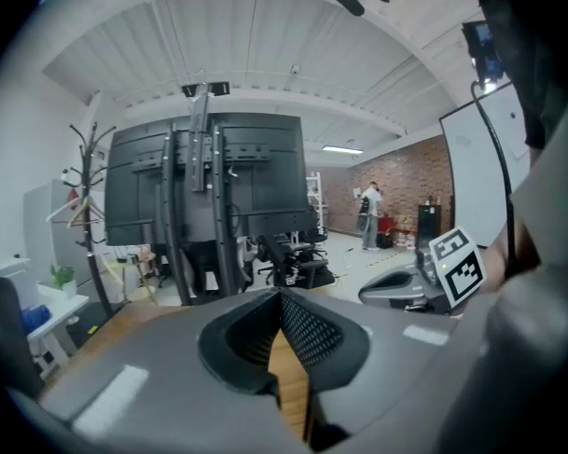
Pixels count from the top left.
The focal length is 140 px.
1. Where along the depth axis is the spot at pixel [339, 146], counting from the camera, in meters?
Looks like 2.960 meters.
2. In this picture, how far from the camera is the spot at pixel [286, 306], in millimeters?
It's about 98 millimeters away.
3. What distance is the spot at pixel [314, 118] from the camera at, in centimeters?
It's 231.4 centimeters away.
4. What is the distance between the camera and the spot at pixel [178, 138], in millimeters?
Its depth is about 468 millimeters.
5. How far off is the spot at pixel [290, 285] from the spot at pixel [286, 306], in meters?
Close to 1.195 meters.
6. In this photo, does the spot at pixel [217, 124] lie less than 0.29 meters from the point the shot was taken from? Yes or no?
no
